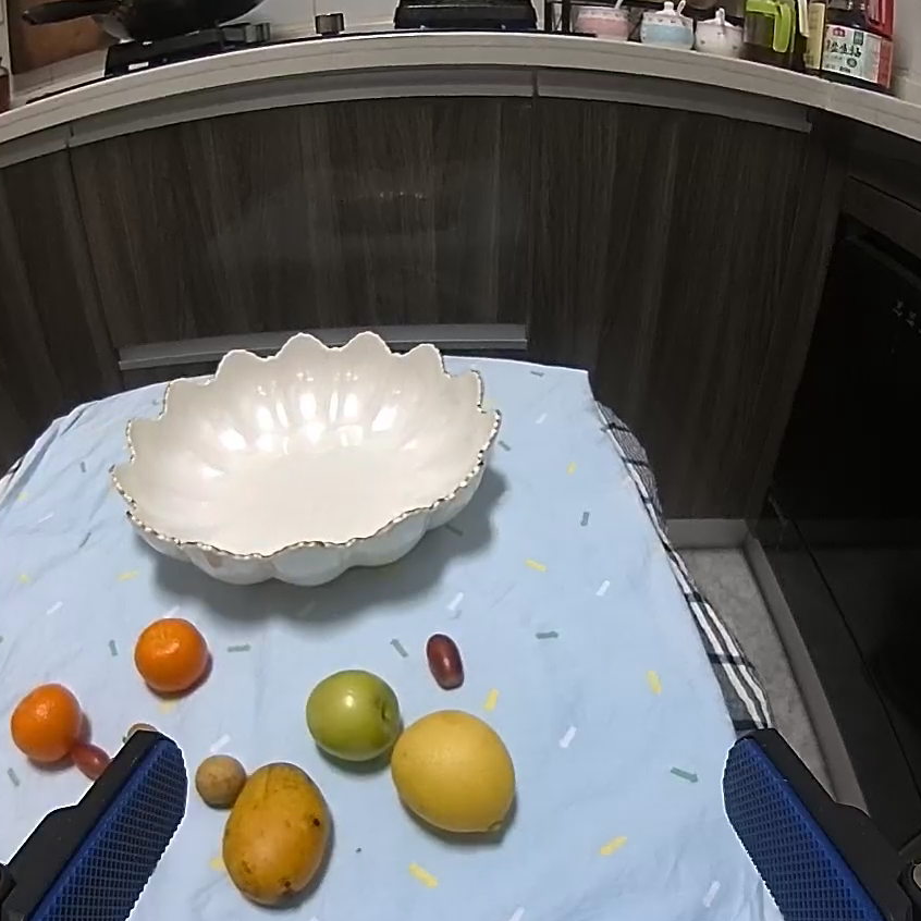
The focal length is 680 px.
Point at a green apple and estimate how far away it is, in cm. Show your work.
Position in the image: (350, 712)
Opposite edges: (342, 670), (362, 760)
Apparent size = √((362 - 342)² + (760 - 670)²) = 92 px
True size ≈ 4.6 cm
Distance from the camera = focal length · true size / apparent size = 680 · 4.6 / 92 = 34.0 cm
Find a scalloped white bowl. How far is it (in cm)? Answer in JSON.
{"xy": [308, 462], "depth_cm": 53.6}
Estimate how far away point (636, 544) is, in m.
0.450
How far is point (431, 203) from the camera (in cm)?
73.1
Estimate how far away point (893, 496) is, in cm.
65.1
